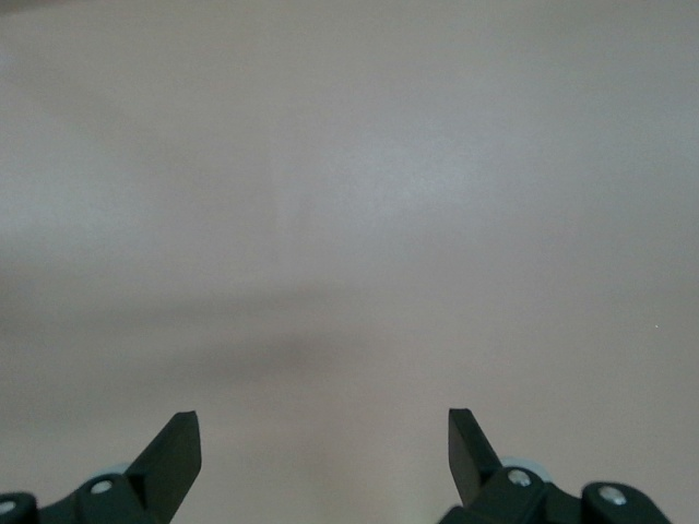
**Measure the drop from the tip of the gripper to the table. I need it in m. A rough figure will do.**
The drop is 0.48 m.

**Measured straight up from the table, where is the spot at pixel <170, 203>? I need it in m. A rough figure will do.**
Its height is 0.00 m.

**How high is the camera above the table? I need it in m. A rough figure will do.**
The camera is at 0.63 m.

